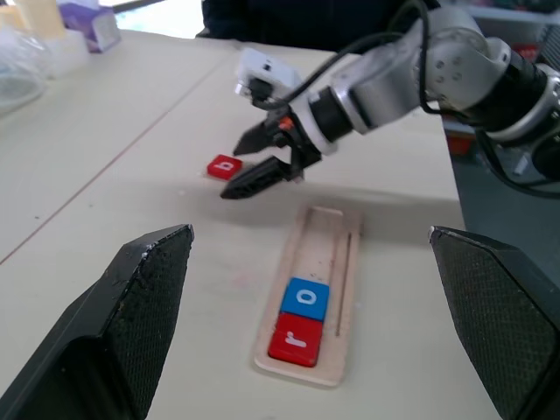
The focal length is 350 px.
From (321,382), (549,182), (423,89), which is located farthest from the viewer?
(549,182)

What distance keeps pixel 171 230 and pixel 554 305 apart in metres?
0.082

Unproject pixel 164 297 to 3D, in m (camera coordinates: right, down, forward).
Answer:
(-0.026, 0.019, 0.079)

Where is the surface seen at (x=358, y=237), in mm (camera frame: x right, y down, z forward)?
(70, 21, 301)

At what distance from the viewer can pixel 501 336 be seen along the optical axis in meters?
0.069

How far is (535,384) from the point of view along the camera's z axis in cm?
6.0

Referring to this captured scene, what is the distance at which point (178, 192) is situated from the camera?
13.18 inches

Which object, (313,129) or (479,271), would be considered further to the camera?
(313,129)

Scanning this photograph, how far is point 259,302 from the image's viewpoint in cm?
24.8

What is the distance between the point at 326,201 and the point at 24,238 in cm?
26.6

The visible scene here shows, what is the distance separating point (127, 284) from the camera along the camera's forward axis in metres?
0.065

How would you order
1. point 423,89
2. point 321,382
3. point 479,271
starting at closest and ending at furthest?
point 479,271, point 321,382, point 423,89

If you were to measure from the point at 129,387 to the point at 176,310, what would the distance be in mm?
26

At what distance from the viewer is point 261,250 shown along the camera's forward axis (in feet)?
0.934

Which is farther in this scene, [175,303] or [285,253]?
[285,253]

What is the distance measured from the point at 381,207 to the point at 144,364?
30.2cm

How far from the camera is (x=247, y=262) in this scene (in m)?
0.274

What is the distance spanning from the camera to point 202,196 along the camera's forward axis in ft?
1.088

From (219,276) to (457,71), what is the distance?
0.235m

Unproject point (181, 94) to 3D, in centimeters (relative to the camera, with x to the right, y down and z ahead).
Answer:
(-14.1, -17.3, 50.2)

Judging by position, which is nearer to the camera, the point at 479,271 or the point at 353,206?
the point at 479,271

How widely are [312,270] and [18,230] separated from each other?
0.248m

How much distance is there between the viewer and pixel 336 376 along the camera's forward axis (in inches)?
8.37
